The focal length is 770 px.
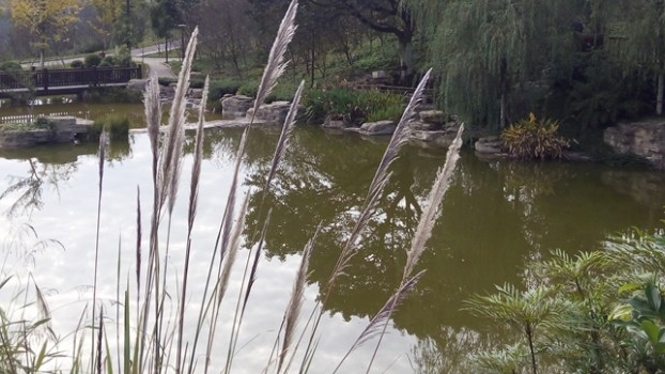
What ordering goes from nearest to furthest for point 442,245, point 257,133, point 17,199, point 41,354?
point 41,354
point 442,245
point 17,199
point 257,133

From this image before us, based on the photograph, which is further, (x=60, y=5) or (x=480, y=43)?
(x=60, y=5)

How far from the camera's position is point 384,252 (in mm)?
6024

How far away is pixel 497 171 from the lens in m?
9.09

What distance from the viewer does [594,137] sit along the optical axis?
983 cm

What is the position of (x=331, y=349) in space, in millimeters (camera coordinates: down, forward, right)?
(847, 4090, 0)

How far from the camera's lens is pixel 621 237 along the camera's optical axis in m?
2.04

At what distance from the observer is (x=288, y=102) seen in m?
13.2

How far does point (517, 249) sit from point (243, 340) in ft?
8.82

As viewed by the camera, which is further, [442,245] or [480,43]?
[480,43]

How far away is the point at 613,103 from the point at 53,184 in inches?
265

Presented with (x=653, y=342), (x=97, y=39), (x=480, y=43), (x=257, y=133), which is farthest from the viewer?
(x=97, y=39)

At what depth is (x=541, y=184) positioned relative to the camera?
841 centimetres

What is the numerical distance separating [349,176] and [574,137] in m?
3.20

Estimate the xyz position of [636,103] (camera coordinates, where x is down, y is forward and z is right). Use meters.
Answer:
(-1.07, 9.66, 3.89)

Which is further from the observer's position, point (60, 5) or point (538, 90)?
point (60, 5)

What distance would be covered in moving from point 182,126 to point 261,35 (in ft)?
49.5

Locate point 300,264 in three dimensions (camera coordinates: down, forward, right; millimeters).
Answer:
(125, 1267, -50)

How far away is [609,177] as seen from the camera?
28.5 feet

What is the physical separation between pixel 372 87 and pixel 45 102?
6375mm

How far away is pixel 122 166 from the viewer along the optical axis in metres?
9.33

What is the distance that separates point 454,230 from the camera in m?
6.61

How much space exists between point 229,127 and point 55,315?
27.7ft
